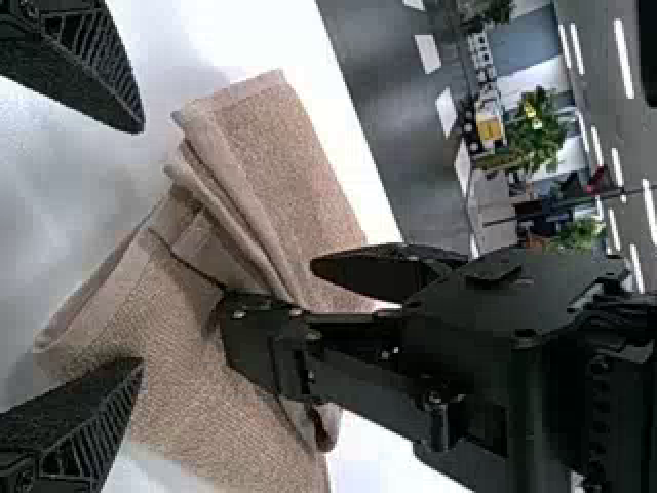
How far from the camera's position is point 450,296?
0.172 meters

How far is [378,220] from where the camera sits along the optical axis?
529mm

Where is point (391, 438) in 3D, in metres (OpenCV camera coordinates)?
(0.060, 0.185, 0.428)

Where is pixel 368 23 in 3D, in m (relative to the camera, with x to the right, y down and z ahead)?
(0.357, -1.995, 3.960)

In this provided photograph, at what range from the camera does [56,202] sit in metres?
0.181

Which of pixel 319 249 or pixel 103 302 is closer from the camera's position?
pixel 103 302

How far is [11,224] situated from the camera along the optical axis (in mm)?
163

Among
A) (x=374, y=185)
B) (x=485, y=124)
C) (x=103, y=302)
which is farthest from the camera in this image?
(x=485, y=124)

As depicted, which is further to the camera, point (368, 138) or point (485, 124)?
point (485, 124)

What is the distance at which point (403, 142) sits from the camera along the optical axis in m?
4.106

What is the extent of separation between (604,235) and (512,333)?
12.518m

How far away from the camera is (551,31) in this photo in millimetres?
10894

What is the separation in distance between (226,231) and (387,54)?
14.921 feet

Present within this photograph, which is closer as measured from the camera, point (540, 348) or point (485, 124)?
point (540, 348)

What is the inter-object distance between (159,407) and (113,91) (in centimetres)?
13.6

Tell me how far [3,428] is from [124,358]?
0.057 meters

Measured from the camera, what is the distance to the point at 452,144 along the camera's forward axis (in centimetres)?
666.2

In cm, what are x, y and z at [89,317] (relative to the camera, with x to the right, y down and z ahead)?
(-9.6, 2.9, 17.7)

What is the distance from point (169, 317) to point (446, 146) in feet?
20.815

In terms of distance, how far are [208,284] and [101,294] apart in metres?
0.059

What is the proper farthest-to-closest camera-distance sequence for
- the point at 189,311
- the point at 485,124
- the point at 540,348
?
the point at 485,124 > the point at 189,311 > the point at 540,348

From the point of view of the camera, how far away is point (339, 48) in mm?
3134

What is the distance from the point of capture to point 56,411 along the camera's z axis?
144 millimetres
